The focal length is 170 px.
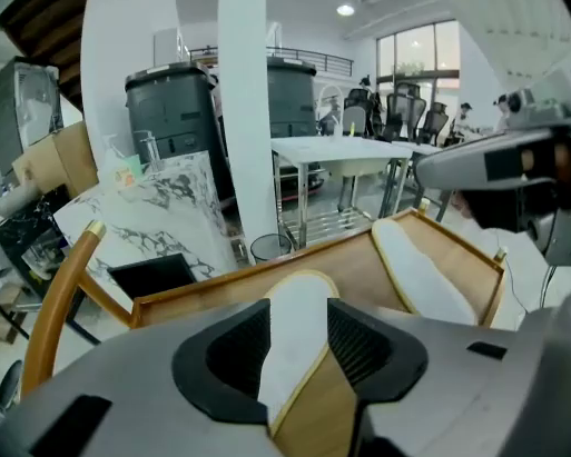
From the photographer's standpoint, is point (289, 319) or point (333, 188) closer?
point (289, 319)

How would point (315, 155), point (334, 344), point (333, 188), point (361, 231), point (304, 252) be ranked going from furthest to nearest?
point (333, 188), point (315, 155), point (361, 231), point (304, 252), point (334, 344)

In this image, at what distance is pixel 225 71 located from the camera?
1.720 ft

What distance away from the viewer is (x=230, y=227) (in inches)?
41.86

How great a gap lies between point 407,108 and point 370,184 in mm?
1048

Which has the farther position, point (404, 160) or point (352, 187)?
point (352, 187)

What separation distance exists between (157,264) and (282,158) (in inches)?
33.40

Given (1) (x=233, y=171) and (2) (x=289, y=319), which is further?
(1) (x=233, y=171)

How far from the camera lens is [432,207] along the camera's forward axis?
1447mm

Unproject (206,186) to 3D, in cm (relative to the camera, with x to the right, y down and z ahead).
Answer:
(-27.7, -14.5, 54.9)

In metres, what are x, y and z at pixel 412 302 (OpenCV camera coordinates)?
(0.185, 0.113, 0.200)

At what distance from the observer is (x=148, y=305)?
0.212m

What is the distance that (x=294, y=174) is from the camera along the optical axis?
109.3 cm

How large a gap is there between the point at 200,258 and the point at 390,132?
237.8cm

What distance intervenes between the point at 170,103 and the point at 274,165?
733 mm

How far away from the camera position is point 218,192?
111.5 cm

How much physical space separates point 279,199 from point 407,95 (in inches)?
77.49

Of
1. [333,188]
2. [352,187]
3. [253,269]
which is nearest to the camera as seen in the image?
[253,269]

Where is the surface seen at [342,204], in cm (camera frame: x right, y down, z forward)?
(40.0, -17.2, 113.3)

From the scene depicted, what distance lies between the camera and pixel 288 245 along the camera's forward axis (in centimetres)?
100.4

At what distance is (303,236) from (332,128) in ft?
4.978

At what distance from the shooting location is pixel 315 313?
0.690ft

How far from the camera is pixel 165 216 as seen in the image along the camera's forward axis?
0.370 m
